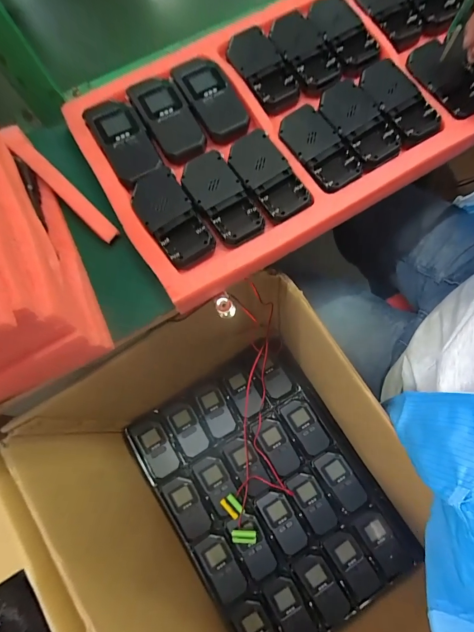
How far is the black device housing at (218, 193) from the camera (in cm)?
36.6
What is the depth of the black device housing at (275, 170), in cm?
37.1
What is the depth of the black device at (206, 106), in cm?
39.9
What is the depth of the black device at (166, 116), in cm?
39.0
